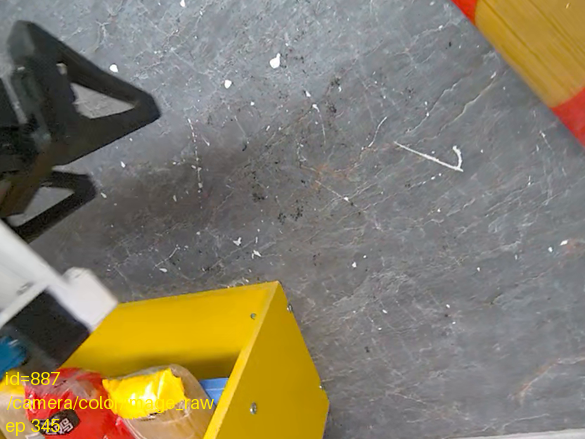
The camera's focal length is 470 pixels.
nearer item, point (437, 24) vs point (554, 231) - point (437, 24)
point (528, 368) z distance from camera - 527 millimetres
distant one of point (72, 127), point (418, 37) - point (418, 37)
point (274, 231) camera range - 520 millimetres
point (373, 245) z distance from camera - 495 millimetres
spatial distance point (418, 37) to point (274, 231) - 240 millimetres
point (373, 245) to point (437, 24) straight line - 215 millimetres
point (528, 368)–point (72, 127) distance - 519 millimetres
